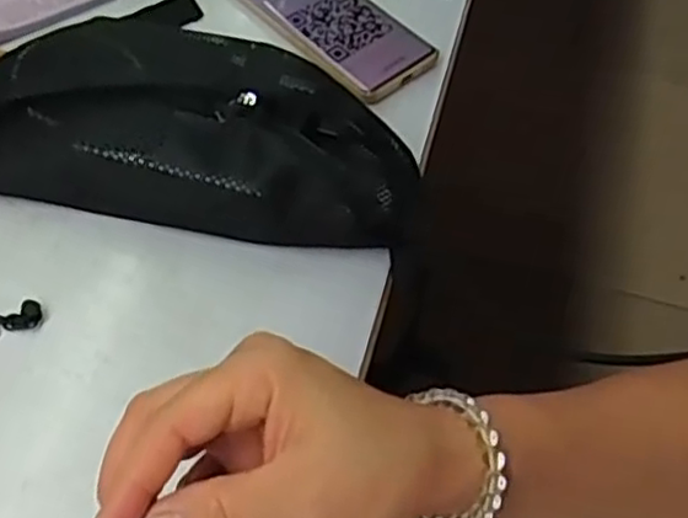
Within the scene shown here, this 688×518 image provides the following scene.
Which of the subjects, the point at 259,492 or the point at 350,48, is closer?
the point at 259,492

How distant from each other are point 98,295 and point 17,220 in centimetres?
7.4

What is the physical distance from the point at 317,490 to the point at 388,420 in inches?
1.51

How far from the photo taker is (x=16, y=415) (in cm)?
40.4

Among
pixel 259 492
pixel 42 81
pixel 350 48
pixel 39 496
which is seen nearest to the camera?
pixel 259 492

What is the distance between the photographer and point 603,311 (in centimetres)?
142.4

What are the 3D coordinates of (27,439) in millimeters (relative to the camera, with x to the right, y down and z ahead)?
(-163, 93, 398)

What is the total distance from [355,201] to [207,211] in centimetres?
8.8

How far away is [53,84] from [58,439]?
0.201 metres

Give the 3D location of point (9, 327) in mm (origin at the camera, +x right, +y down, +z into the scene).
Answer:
(-188, 38, 427)

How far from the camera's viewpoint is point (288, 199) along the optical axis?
0.443 metres

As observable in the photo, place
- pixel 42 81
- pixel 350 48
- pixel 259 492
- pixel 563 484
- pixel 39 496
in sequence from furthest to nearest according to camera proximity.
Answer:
pixel 350 48 → pixel 42 81 → pixel 39 496 → pixel 563 484 → pixel 259 492

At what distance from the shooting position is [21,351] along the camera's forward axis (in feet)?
1.382

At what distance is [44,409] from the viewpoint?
40.7cm

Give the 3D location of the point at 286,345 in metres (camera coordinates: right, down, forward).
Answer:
(-0.022, 0.032, 0.298)

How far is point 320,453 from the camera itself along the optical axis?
0.923ft

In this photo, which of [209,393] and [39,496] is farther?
[39,496]

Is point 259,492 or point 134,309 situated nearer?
point 259,492

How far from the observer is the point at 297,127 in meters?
0.452

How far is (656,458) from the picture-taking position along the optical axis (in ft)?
1.161

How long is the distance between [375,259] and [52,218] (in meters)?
0.200

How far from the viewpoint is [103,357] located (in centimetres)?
42.6

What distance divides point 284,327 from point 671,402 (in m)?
0.197
